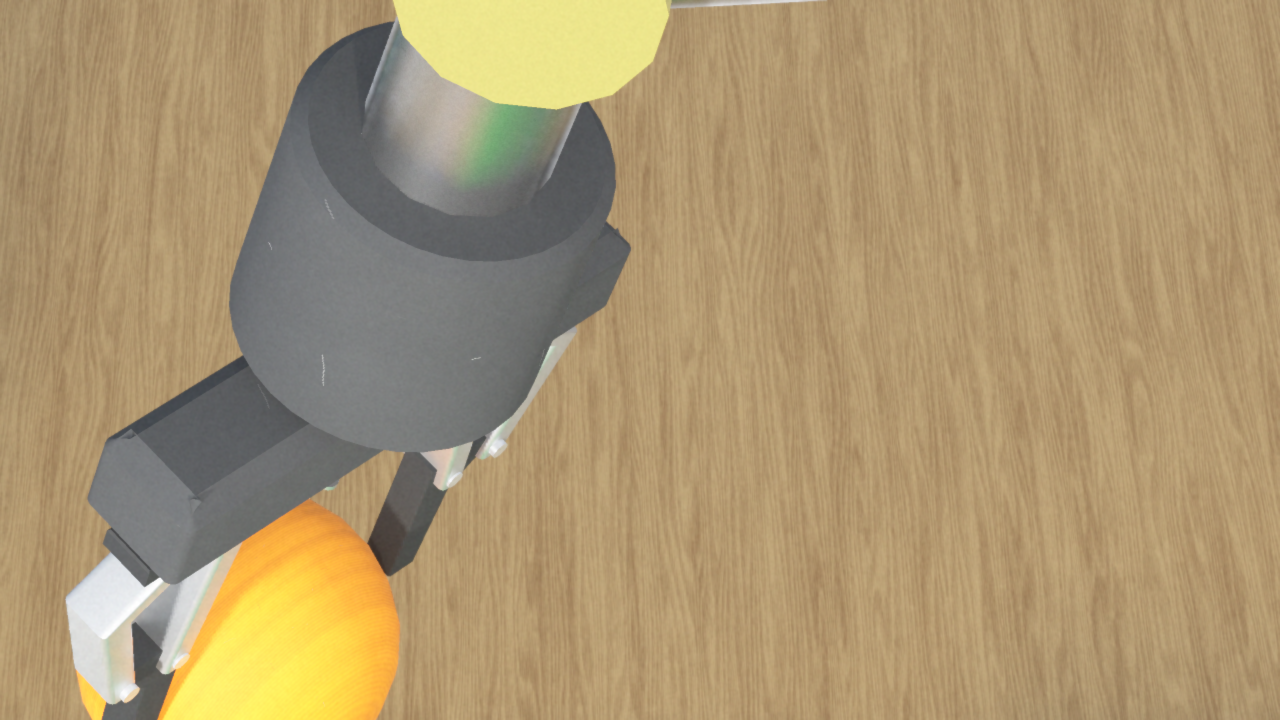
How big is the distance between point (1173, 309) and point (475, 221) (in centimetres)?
199.8

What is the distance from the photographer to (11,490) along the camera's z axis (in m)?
2.711

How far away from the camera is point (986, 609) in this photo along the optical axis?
2.661 meters

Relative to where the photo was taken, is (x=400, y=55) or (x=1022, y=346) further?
(x=1022, y=346)

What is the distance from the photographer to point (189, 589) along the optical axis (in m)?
0.970

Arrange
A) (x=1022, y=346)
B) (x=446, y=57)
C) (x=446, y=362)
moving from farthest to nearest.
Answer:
(x=1022, y=346) → (x=446, y=362) → (x=446, y=57)

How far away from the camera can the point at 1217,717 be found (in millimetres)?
2604

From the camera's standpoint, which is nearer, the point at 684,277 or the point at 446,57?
the point at 446,57

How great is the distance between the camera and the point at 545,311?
91.0 centimetres

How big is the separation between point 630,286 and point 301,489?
1.916 meters

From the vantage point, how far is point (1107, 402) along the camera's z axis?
9.161 ft

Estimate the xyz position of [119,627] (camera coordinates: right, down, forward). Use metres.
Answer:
(-0.110, 0.056, 0.947)

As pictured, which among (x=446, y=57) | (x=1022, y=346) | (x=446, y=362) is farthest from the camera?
(x=1022, y=346)

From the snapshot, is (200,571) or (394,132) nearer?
(394,132)

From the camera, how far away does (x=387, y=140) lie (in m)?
0.887

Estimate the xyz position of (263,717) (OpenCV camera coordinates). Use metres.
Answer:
(-0.086, 0.081, 1.021)

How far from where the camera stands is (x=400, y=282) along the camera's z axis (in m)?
0.889

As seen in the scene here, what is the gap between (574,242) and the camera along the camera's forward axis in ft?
2.948

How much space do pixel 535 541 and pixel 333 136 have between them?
1802mm

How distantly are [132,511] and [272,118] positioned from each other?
2.056m

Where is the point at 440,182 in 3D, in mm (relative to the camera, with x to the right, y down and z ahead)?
(-39, -35, 886)

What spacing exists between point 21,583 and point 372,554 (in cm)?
163.1

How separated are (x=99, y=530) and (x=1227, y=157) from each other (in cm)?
79.9
